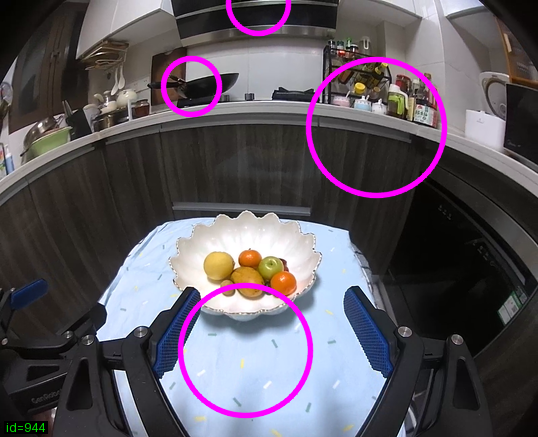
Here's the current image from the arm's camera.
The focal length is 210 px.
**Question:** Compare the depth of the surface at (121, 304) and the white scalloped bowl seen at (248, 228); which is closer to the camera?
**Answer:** The surface at (121, 304).

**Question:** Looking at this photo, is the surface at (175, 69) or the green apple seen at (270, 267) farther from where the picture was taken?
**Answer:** The surface at (175, 69).

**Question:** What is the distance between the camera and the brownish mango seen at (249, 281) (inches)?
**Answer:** 13.8 in.

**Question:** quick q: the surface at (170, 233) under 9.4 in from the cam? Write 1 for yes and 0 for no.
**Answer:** 0

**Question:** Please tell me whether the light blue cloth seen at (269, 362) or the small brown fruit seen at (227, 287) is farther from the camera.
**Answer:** The small brown fruit.

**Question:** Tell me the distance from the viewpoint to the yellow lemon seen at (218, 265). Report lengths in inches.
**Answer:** 14.5 in.

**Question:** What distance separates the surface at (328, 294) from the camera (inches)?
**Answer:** 14.6 in.

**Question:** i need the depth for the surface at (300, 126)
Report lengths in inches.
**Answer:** 24.2 in.

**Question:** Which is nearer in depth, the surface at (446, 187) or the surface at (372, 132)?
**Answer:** The surface at (446, 187).

